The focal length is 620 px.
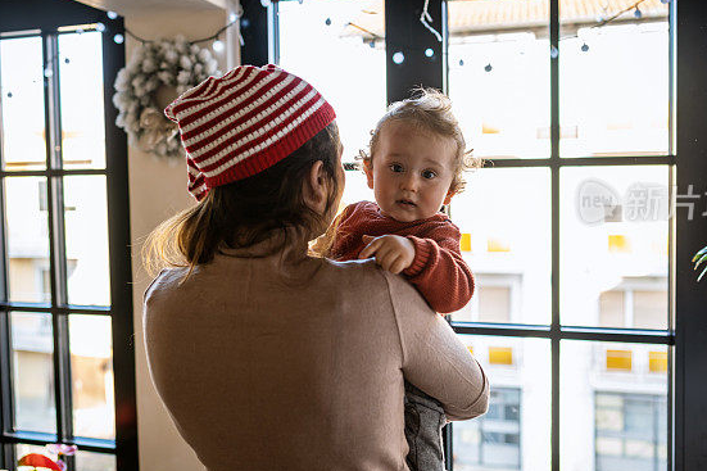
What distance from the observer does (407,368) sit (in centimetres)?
88

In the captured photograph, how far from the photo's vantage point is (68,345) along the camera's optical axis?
2401 millimetres

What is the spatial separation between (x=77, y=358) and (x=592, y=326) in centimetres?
185

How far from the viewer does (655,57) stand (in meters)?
1.77

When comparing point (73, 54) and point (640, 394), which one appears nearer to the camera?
point (640, 394)

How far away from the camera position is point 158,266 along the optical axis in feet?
4.00

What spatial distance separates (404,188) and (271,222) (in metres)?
0.46

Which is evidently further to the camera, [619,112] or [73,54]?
[73,54]

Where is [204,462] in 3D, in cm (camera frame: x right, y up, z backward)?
(-22, -33, -93)

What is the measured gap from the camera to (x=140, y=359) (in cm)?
216

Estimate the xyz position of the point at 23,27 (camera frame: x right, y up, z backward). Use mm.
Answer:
(-1205, 760, -2233)

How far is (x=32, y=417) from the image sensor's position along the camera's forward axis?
2.50 meters

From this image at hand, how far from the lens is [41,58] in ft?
7.52

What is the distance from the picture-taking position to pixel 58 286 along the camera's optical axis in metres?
2.36

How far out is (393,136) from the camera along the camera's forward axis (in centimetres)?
128

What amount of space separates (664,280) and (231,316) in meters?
1.49

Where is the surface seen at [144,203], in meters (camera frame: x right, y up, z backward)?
(-0.70, 0.11, -2.09)

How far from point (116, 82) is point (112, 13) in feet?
0.84

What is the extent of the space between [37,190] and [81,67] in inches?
19.6

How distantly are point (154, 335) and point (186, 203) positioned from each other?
123 centimetres
